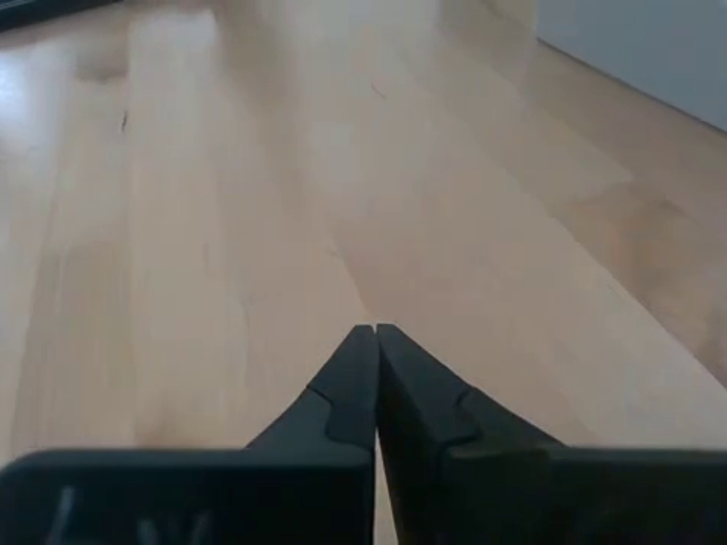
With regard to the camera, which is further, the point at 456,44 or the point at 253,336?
the point at 456,44

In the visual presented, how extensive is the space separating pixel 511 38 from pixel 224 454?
382 millimetres

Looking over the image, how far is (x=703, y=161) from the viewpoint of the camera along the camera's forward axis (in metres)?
0.239

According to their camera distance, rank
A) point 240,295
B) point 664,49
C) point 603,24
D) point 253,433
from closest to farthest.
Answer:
point 253,433 → point 240,295 → point 664,49 → point 603,24

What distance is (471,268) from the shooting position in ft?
0.676

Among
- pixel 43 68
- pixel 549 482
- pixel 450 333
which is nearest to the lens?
pixel 549 482

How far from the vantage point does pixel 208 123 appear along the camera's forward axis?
1.035ft

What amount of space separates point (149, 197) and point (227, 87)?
0.127 meters

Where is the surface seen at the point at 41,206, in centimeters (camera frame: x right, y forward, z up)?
(-18.5, 26.8, 3.8)

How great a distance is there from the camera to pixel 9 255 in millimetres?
241

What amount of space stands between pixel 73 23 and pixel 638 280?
0.577 meters

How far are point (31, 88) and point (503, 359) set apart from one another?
1.417 ft

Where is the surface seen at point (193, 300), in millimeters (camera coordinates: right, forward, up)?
(-74, 207, -12)

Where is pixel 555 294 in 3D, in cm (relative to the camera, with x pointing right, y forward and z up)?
(7.3, 19.3, -0.8)

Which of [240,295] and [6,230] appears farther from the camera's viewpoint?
[6,230]

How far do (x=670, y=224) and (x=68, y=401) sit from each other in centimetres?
25.1

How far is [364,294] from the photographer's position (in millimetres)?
202

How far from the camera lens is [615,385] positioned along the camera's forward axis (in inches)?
6.49

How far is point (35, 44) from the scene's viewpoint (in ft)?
1.526

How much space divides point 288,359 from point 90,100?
302 mm

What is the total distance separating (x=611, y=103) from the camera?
0.921ft

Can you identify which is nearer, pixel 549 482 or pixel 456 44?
pixel 549 482

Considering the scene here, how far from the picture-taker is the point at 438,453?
66mm
